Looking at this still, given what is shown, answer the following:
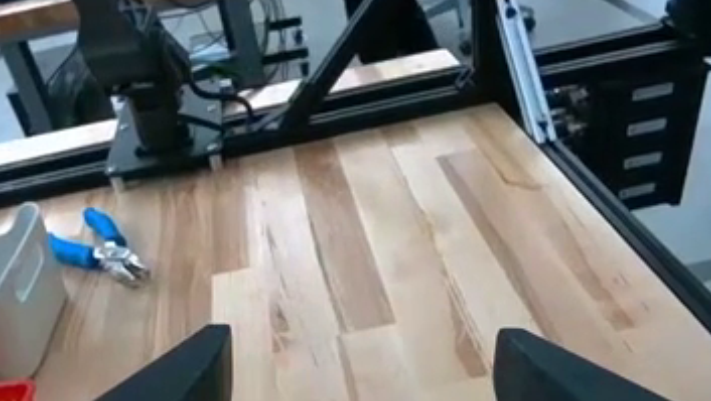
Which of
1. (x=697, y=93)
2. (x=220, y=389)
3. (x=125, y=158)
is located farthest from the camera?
(x=697, y=93)

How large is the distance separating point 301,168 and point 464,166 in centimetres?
16.6

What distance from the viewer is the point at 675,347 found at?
0.413 metres

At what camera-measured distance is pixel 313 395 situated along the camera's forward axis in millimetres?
414

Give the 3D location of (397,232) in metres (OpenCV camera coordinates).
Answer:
(0.035, 0.028, 0.560)

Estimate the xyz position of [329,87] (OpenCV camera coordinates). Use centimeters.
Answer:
(-3.0, -12.1, 71.9)

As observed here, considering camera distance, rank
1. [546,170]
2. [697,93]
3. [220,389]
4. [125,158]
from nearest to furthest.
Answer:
1. [220,389]
2. [546,170]
3. [125,158]
4. [697,93]

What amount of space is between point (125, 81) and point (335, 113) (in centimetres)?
22.7

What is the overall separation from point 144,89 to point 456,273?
1.231 ft

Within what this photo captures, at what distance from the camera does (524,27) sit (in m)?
0.691

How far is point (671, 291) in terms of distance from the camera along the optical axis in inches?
18.04

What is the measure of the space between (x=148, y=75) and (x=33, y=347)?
0.959 ft

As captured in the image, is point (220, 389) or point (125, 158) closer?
point (220, 389)

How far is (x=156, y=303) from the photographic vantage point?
1.698ft

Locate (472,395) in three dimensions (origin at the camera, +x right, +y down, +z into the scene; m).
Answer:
(0.071, 0.121, 0.399)

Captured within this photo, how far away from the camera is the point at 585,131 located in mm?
790

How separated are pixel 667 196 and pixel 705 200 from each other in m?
1.444

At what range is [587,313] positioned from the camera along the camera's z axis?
1.469 ft

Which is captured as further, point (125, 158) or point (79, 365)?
point (125, 158)

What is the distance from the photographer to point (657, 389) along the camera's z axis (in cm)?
38.6

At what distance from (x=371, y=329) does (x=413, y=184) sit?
200 millimetres

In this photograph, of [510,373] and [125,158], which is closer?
[510,373]

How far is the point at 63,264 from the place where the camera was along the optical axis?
57.9 cm
